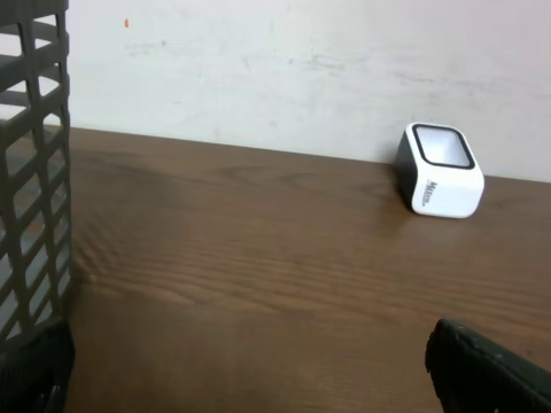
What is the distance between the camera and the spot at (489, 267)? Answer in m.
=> It's 0.421 meters away.
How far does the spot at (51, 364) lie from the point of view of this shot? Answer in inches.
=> 3.3 inches.
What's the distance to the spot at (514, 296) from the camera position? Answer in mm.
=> That's 387 millimeters.
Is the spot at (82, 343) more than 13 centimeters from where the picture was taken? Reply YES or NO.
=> YES
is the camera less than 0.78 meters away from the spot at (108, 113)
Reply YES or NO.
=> YES
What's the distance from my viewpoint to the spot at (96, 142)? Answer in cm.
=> 53.4 centimeters, roughly.
